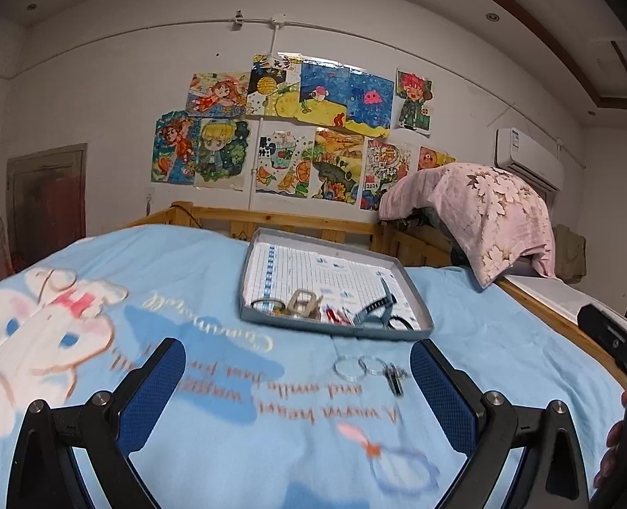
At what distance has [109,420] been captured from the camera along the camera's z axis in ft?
0.160

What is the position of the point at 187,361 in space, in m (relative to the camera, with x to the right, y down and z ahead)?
(-0.144, 0.122, 0.269)

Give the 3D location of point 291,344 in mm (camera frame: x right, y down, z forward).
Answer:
(-31, 130, 375)

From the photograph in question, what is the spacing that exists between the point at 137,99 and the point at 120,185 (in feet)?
1.600

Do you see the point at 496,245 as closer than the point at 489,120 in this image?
Yes

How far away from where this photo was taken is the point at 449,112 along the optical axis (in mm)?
1320

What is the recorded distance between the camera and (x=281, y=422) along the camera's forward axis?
0.746ft

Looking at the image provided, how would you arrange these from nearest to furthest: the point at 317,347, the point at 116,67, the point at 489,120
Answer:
the point at 317,347 < the point at 116,67 < the point at 489,120

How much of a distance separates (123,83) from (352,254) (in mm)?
1511

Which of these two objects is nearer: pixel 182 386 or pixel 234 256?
pixel 182 386

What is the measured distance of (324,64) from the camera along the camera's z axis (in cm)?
115.5

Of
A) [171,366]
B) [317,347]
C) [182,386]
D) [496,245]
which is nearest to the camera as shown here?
[171,366]

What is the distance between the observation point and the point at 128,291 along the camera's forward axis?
322 millimetres

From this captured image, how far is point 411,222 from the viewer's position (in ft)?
3.778

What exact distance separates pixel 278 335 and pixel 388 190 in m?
1.103

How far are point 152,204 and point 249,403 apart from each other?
51.95 inches

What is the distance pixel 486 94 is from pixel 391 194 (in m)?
1.131

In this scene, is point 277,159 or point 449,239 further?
point 277,159

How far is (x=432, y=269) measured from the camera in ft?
2.330

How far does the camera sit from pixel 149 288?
1.136 ft

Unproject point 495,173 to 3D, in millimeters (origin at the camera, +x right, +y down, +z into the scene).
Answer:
(629, -282, 750)

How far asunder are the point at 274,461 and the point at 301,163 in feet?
4.204

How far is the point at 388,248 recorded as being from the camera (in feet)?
4.539
